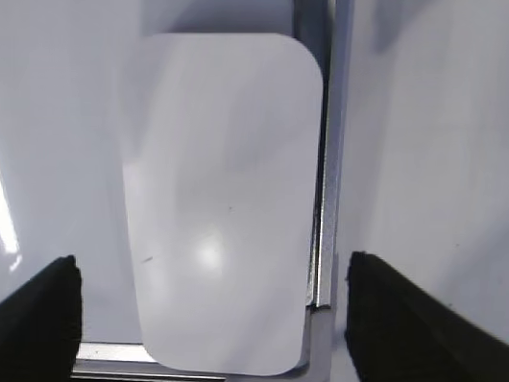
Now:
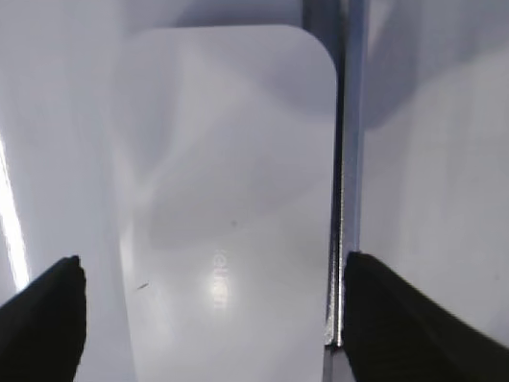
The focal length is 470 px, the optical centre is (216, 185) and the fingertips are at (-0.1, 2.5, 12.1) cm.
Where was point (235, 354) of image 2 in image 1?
[227, 315]
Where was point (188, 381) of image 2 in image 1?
[186, 338]
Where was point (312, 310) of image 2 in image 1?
[295, 278]
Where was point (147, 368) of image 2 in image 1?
[150, 327]
